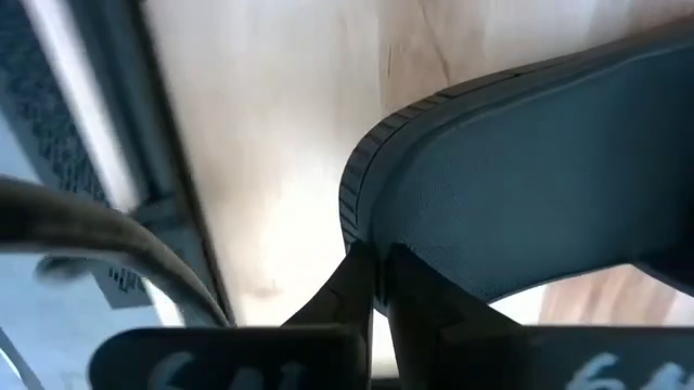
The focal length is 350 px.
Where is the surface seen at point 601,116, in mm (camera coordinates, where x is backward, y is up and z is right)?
(-149, 35, 108)

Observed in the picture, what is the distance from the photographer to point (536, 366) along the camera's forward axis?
0.036 m

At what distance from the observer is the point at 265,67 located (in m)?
0.154

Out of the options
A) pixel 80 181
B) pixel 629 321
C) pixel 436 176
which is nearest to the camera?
pixel 436 176

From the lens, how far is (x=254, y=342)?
0.114 ft

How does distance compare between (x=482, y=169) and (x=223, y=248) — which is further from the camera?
(x=223, y=248)

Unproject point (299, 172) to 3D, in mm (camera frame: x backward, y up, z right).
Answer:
(-176, 13, -25)

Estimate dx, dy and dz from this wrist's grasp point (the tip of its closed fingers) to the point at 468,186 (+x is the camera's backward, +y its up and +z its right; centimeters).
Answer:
(-3.6, 2.4, 4.0)

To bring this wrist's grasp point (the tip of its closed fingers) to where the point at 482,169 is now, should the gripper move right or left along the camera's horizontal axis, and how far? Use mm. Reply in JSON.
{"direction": "right", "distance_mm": 45}

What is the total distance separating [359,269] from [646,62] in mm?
149

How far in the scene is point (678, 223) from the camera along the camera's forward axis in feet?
0.595

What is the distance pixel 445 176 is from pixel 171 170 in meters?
0.123

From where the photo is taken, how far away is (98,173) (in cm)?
16.8

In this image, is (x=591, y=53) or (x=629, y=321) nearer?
(x=591, y=53)

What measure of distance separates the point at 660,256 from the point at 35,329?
0.364 meters

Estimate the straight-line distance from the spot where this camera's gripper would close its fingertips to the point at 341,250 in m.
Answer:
0.088

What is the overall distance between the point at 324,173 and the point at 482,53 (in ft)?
0.294

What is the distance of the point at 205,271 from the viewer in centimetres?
19.0

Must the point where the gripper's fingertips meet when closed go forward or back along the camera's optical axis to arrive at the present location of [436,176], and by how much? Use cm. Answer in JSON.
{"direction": "forward", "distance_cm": 2.9}

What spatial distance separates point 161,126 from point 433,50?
0.125 meters

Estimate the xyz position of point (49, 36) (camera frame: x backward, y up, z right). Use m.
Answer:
(-0.143, 0.067, -0.123)

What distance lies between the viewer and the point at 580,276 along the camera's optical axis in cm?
20.7

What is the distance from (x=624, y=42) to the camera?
143 millimetres

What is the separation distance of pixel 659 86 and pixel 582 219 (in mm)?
65

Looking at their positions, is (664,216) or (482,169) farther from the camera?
(664,216)

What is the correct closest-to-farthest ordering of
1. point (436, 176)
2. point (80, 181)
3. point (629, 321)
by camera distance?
point (436, 176)
point (80, 181)
point (629, 321)

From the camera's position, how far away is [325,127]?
16.6 cm
